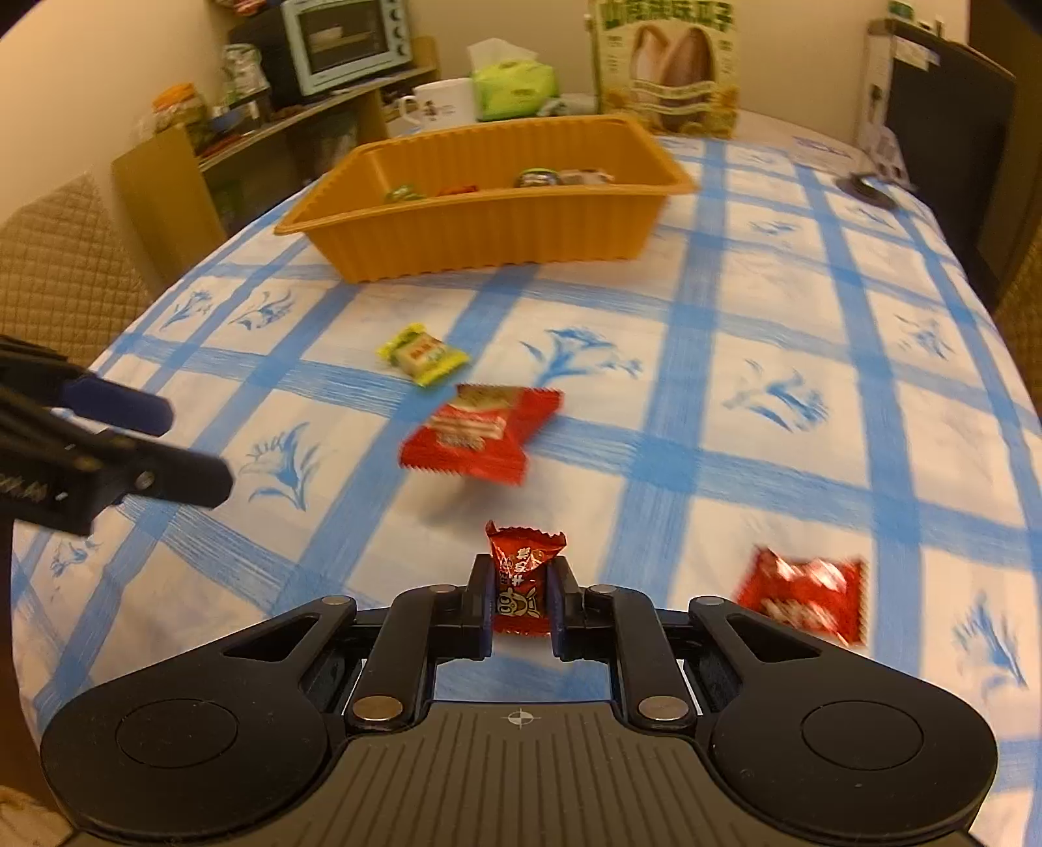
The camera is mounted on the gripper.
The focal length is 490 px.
Input: What's the depth of the large red packet in this frame? [centimetres] A rough figure will do. Just the number.
Output: 18
Input: From where the camera stands, is the sunflower-seed bag or the orange tray closer?
Output: orange tray
Input: whats closer to the camera the small red candy at (x=521, y=579) or the yellow candy at (x=424, y=354)
Output: small red candy
Input: What's the depth of the green tissue pack in this frame? [centimetres] A rough figure will do. Just the number.
Output: 60
Input: Let me check the distance from the yellow candy at (x=424, y=354) to the large red packet at (x=482, y=432). [centimetres] A rough figure will do. Just the number.
Output: 9
Input: Does the yellow candy at (x=424, y=354) surpass 5.9 cm in width? (Y/N)
Output: N
